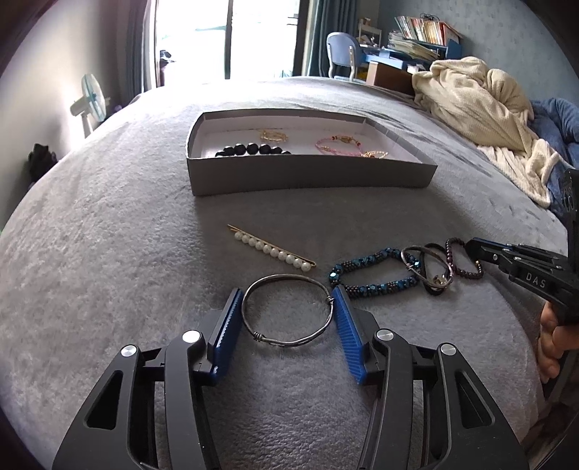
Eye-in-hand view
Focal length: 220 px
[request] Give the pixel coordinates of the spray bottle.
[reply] I can't tell, because I don't see any spray bottle.
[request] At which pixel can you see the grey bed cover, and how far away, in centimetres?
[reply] [108, 253], 12.3 centimeters
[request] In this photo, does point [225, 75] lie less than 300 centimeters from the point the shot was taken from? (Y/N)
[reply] Y
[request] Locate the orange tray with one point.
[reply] No orange tray in view, so I can't say.
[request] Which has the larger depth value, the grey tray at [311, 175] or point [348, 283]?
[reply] Looks like the grey tray at [311, 175].
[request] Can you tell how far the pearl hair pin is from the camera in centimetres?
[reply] About 14.3 centimeters from the camera.
